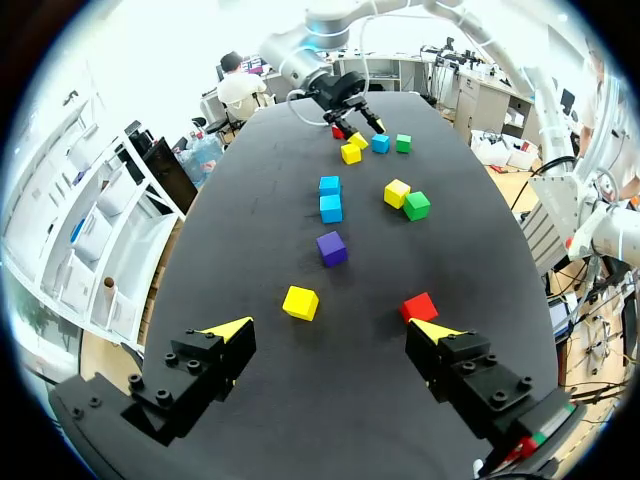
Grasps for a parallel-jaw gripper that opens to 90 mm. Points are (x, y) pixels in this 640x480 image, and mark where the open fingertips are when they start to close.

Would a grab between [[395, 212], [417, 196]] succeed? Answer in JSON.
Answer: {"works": true}

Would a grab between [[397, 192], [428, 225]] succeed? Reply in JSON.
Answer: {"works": false, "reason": "finger_hits_object"}

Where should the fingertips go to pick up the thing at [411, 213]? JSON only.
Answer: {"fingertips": [[386, 211], [412, 189]]}

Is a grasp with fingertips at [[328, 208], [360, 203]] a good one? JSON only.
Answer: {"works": false, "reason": "finger_hits_object"}

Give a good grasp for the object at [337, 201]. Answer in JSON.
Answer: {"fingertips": [[316, 214], [348, 210]]}

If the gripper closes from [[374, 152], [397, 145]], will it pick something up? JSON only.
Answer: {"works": false, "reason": "blocked"}

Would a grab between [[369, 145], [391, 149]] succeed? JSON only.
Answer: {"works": true}

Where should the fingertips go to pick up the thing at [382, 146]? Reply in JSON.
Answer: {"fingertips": [[369, 144], [392, 150]]}

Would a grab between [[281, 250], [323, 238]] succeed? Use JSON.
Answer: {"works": false, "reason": "slips"}

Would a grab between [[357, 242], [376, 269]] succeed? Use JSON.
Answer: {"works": false, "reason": "misses"}

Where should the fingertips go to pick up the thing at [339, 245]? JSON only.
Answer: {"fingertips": [[314, 260], [349, 245]]}

